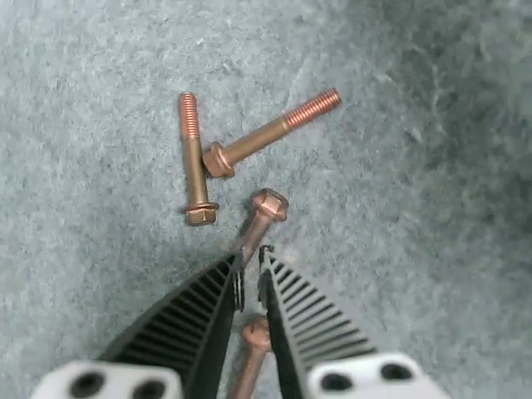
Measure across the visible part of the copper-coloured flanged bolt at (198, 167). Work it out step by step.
Physical size ≈ 7.4 cm
Endpoints: (194, 97), (202, 224)
Apparent size = sqrt((202 - 194)^2 + (224 - 97)^2) = 127 px
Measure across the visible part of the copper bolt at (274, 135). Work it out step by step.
Physical size ≈ 7.0 cm
Endpoints: (206, 167), (333, 108)
Apparent size = sqrt((333 - 206)^2 + (167 - 108)^2) = 140 px
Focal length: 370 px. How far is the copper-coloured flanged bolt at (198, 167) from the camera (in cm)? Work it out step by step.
Depth = focal length * physical size / apparent size = 370 * 7.4 / 127 = 21.6 cm
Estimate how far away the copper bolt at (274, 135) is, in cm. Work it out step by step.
Depth = focal length * physical size / apparent size = 370 * 7.0 / 140 = 18.5 cm
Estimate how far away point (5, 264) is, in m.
0.267
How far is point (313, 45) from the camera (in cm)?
19.1
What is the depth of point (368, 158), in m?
0.178
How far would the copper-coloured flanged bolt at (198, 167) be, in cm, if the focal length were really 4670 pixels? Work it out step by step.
Depth = focal length * physical size / apparent size = 4670 * 7.4 / 127 = 272.1 cm
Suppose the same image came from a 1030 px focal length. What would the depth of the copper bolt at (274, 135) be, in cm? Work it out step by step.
Depth = focal length * physical size / apparent size = 1030 * 7.0 / 140 = 51.5 cm
